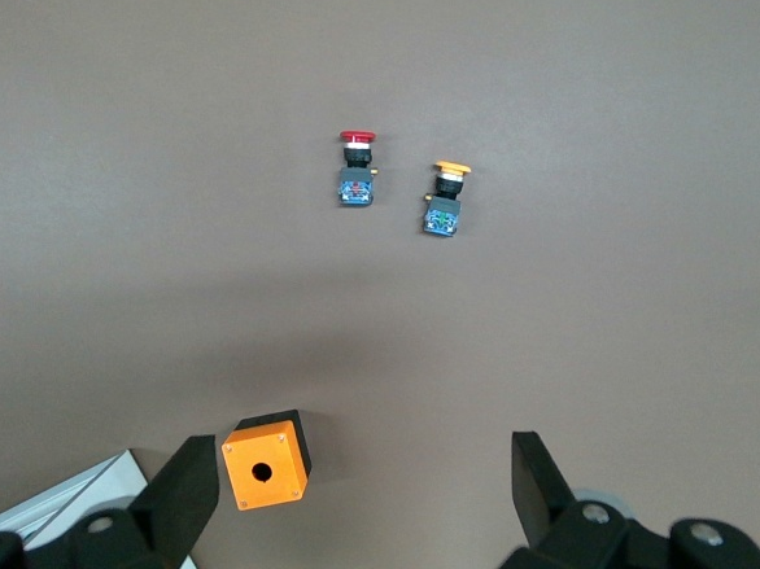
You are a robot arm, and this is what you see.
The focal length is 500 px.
**From the camera's point of view, which way should the gripper move to get away from the orange-capped button at (446, 196), right or left?
A. left
B. right**
A.

**In a left-right flipped copy of this image, is the orange-capped button at (446, 196) to the left or right of the gripper?
A. right
B. left**
B.

